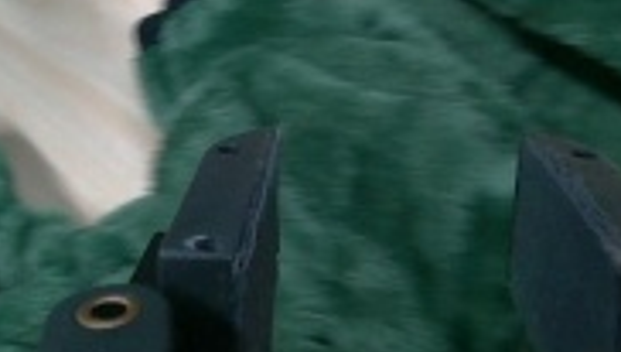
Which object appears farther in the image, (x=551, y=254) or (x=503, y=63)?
(x=503, y=63)

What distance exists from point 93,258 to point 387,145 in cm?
8.0

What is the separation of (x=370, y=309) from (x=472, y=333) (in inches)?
0.87

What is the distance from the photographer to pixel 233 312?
73mm

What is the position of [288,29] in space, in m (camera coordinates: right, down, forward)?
(-0.006, -0.041, 0.204)

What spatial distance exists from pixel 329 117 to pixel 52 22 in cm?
15.2

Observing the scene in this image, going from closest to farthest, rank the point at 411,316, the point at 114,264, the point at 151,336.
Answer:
1. the point at 151,336
2. the point at 411,316
3. the point at 114,264

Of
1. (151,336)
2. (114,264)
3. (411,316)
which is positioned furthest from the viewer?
(114,264)

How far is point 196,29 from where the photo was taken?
0.696 feet

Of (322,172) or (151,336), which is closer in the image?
(151,336)

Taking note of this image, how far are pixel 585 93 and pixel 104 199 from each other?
148 millimetres

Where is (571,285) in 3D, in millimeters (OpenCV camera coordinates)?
(28, 12, 80)

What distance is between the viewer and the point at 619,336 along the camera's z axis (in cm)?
7.0

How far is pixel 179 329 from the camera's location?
0.07m

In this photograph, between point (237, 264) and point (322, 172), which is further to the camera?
point (322, 172)

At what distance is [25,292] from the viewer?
0.20 m

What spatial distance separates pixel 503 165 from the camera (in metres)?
0.17

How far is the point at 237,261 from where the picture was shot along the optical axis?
0.07 meters

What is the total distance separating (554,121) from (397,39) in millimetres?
48

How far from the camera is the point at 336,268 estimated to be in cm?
16.6

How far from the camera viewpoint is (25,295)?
0.20 meters

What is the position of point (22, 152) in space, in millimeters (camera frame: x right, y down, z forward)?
(-98, -8, 253)

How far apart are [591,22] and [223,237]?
0.14 meters
